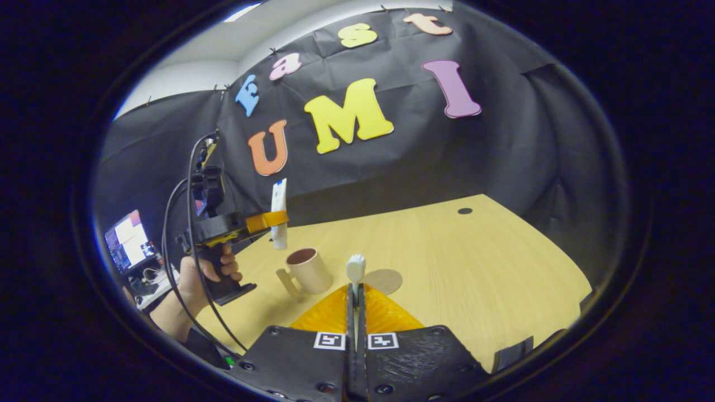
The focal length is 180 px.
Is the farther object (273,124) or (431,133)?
(273,124)

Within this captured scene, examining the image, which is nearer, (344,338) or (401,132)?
(344,338)

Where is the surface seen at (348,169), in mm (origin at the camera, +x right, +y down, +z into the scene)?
(-43, -172, 717)

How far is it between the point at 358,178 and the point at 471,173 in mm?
450

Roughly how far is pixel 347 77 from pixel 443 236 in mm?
815

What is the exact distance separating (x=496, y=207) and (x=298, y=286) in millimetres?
637

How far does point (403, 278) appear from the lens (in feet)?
1.057

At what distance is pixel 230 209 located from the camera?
100.0cm

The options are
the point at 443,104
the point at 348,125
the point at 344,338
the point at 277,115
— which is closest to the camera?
the point at 344,338

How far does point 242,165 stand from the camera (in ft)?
3.079

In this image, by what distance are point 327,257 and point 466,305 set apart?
390 millimetres

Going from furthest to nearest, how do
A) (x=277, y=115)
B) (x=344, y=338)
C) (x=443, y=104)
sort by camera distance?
(x=277, y=115) > (x=443, y=104) > (x=344, y=338)

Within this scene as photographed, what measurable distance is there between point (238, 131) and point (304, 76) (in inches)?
23.93

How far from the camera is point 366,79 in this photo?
580 millimetres

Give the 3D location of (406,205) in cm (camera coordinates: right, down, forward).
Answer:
(19.4, -0.3, 70.4)

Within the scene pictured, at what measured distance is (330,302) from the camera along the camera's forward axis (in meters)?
0.109

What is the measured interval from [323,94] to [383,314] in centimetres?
90.0

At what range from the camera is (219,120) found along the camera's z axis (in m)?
0.972

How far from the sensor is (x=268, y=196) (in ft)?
2.932

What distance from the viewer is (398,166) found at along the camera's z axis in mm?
651

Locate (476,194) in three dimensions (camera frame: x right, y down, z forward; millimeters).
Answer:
(472, -57, 605)

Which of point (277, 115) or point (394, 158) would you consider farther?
point (277, 115)

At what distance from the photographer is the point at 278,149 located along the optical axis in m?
0.814
